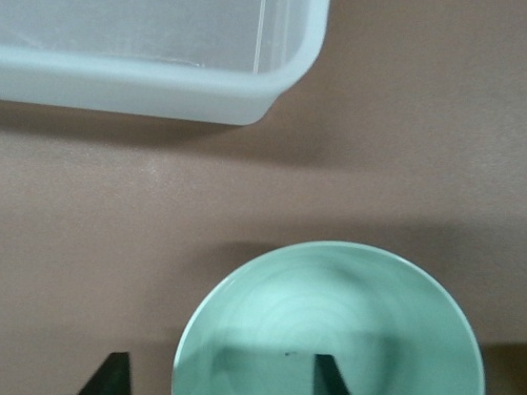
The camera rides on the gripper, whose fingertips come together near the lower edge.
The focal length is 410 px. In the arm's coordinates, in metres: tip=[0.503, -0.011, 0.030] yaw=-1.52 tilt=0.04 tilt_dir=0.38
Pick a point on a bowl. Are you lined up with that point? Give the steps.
Bowl: at (269, 380)
Going straight down, the gripper lands at: (226, 356)
Error right in the picture ≈ 0.020 m
Error up in the picture ≈ -0.014 m
Picture right, in the arm's axes = (cos(yaw), sin(yaw)) = (cos(-1.52), sin(-1.52)) = (0.051, -0.999)
Picture up, in the arm's axes = (-sin(yaw), cos(yaw)) = (0.999, 0.051)
Move = error right × picture right + error up × picture up = 0.020 × (0.051, -0.999) + (-0.014) × (0.999, 0.051) = (-0.013, -0.021) m
New position = tip + move = (0.503, -0.011) + (-0.013, -0.021) = (0.490, -0.032) m
Length of the move = √((-0.013)² + (-0.021)²) = 0.025 m
Lined up (within 0.02 m)? 0.025 ≥ 0.02, so no
